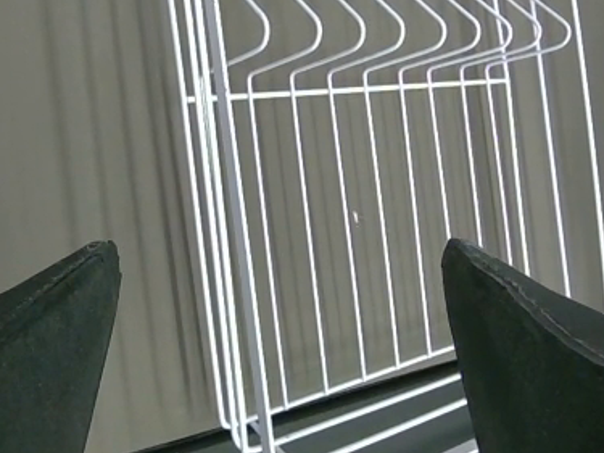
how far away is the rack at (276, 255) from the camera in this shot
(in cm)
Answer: About 41.2 centimeters
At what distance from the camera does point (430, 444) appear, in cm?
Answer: About 48.2 centimeters
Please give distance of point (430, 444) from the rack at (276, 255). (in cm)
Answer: About 19.3 centimeters
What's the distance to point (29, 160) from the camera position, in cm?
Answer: About 33.3 centimeters
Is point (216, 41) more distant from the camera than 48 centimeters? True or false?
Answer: False
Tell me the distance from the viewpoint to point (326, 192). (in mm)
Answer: About 431 millimeters
